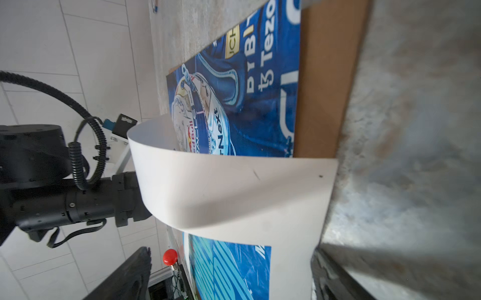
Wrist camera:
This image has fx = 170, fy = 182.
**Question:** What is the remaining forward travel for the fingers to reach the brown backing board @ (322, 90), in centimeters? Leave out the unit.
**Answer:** 1.9

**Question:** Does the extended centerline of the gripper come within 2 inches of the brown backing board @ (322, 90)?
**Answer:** No

